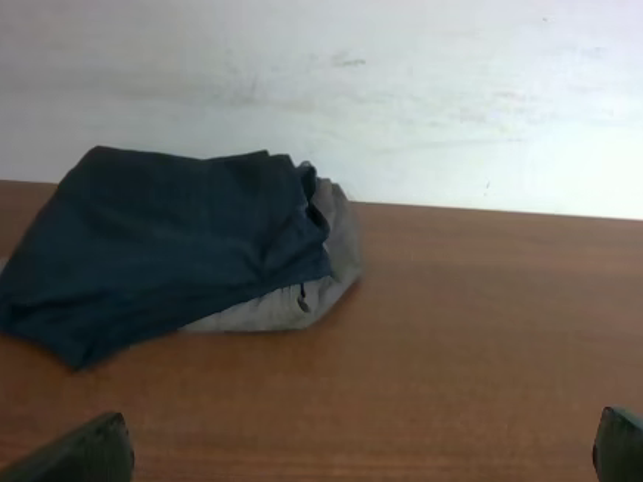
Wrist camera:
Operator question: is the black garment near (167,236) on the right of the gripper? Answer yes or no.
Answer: No
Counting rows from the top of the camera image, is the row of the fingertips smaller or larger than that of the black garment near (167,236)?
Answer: Larger
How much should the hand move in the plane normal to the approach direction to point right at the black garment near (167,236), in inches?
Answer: 6.5 left, 3.1 down
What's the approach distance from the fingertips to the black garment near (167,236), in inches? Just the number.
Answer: 11.5
